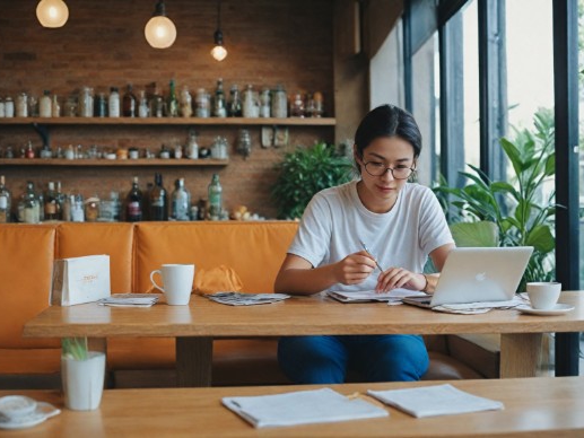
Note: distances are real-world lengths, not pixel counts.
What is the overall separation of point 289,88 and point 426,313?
211 inches

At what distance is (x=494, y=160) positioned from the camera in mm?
4332

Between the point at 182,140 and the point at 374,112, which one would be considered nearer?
the point at 374,112

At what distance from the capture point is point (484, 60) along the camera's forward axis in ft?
14.4

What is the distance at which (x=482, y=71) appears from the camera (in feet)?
14.4

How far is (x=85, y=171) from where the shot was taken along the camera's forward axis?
6.81 metres

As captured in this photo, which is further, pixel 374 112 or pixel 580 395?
pixel 374 112

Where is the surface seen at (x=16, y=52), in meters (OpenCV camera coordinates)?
(-2.41, -1.46, 6.81)

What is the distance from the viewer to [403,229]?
2375mm

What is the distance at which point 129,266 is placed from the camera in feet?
10.2

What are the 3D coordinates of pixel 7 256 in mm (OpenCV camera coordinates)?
(-1109, 148, 3038)

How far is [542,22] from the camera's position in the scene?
3.64m

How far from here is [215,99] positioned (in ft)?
22.1

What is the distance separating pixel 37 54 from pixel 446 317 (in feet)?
19.4

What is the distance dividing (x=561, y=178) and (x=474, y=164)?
5.25ft

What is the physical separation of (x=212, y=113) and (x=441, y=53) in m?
2.24

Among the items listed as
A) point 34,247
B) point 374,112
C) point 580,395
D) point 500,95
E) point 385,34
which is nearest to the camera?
point 580,395

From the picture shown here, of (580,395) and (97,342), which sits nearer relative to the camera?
(580,395)

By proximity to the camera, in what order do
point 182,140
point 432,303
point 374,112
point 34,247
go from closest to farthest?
point 432,303 → point 374,112 → point 34,247 → point 182,140

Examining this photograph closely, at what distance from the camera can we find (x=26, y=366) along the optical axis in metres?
2.67

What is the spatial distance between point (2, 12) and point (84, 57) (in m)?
0.79

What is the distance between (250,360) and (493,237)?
118 cm

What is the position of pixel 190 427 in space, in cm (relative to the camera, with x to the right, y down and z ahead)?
(-16, 32, 120)
